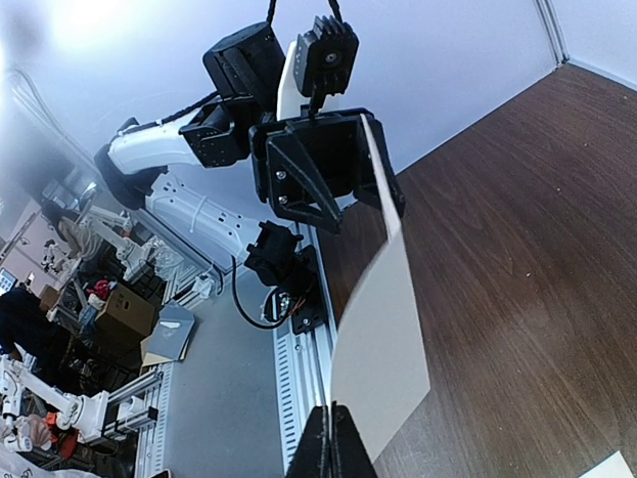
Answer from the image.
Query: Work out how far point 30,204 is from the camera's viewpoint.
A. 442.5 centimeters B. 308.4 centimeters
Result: B. 308.4 centimeters
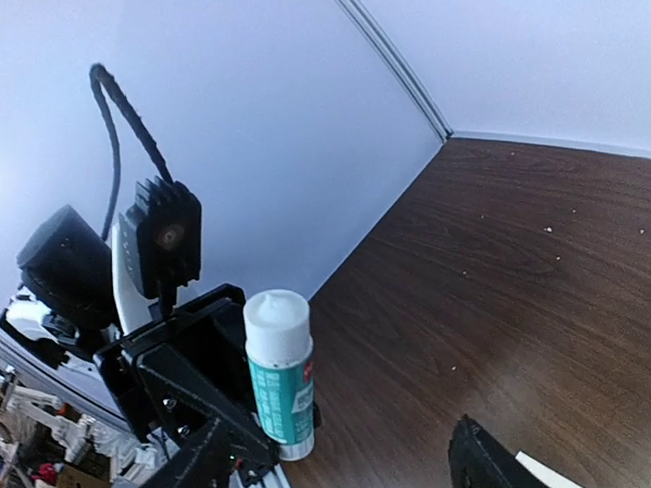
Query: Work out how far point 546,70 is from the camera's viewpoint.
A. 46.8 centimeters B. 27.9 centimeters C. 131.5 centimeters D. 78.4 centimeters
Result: A. 46.8 centimeters
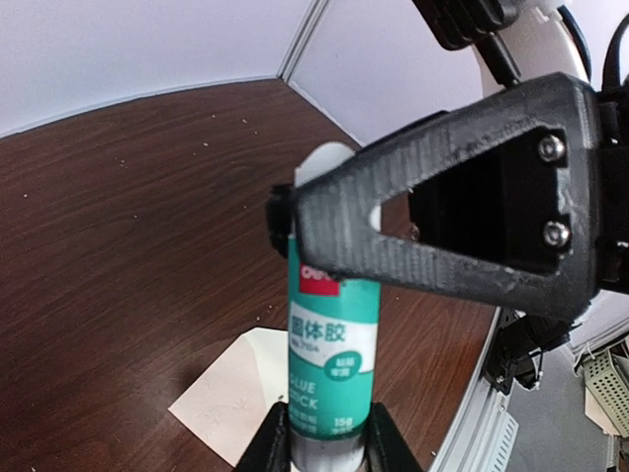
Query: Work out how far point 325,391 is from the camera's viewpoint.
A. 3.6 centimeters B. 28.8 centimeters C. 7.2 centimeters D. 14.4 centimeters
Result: C. 7.2 centimeters
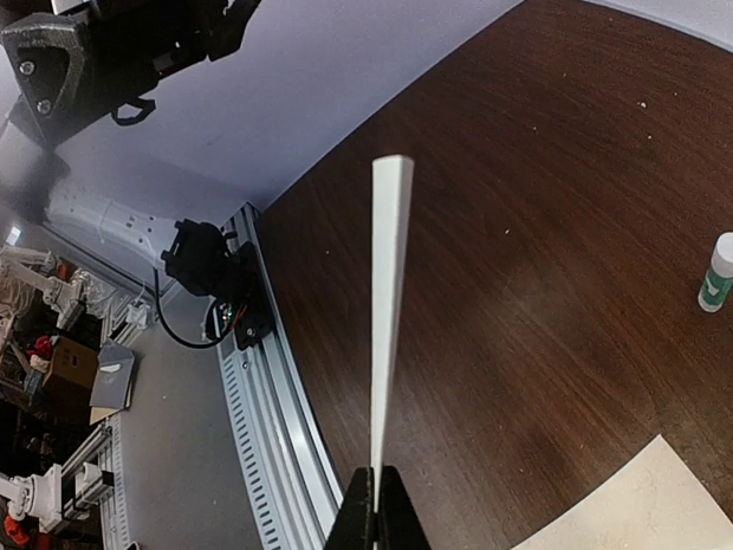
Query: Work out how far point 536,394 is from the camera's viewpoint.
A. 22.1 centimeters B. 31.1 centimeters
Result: B. 31.1 centimeters
